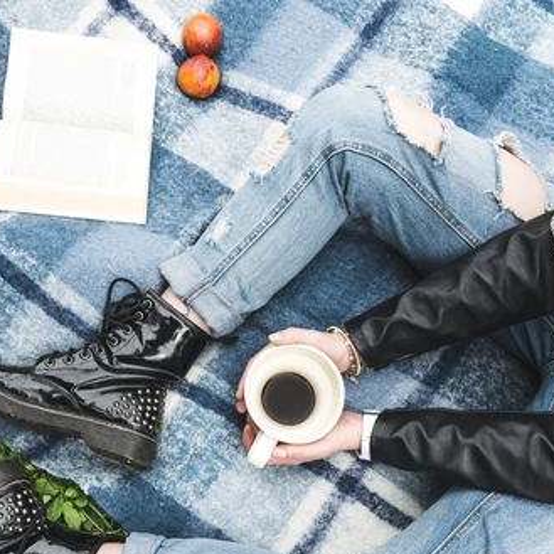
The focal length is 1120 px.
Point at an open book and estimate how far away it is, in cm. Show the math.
Pixel: (74, 128)
Opposite edges: (59, 214), (90, 37)
Span in pixels = √((90 - 59)² + (214 - 37)²) = 180 px
True span ≈ 22.2 cm
Distance from the camera = focal length · true span / span in pixels = 1120 · 22.2 / 180 = 138.1 cm
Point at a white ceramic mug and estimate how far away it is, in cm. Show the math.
Pixel: (314, 378)
Opposite edges: (256, 467), (317, 349)
Span in pixels = √((317 - 256)² + (467 - 349)²) = 133 px
True span ≈ 14.0 cm
Distance from the camera = focal length · true span / span in pixels = 1120 · 14.0 / 133 = 117.9 cm
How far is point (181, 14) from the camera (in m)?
1.468
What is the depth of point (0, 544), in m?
1.252
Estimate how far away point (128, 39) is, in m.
1.459
